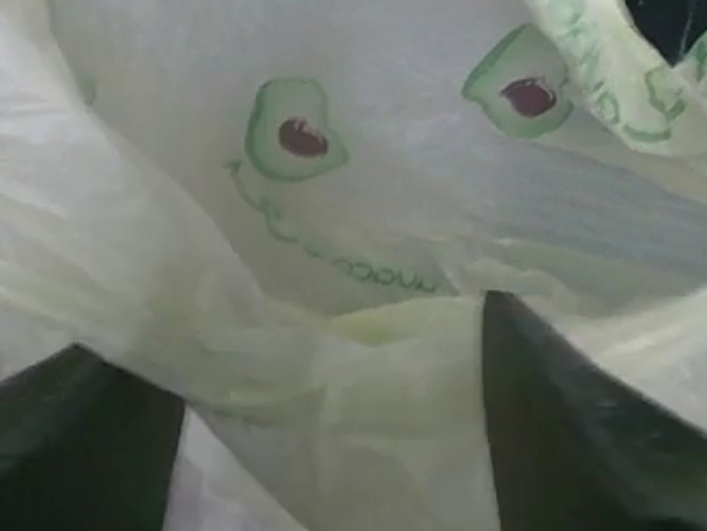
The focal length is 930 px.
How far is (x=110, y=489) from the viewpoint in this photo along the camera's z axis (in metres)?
0.108

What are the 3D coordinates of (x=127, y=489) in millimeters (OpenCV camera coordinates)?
(-28, 27, 116)

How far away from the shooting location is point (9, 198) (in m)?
0.121

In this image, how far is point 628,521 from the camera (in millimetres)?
68

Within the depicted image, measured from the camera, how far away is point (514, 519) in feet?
0.390

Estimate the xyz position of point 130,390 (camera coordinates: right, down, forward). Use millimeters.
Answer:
(-27, 15, 114)

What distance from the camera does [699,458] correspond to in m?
0.082

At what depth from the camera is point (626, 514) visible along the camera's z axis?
0.069 meters

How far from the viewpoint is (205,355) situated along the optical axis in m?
0.128

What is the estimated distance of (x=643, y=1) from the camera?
0.494m

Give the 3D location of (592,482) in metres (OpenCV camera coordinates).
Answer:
(0.020, 0.018, 0.079)

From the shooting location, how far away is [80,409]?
0.096 meters
